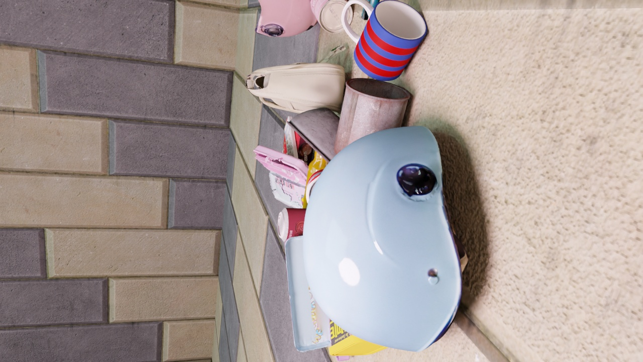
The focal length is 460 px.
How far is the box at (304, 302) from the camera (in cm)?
80.4
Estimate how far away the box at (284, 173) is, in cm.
105.0
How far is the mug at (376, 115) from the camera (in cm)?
66.8
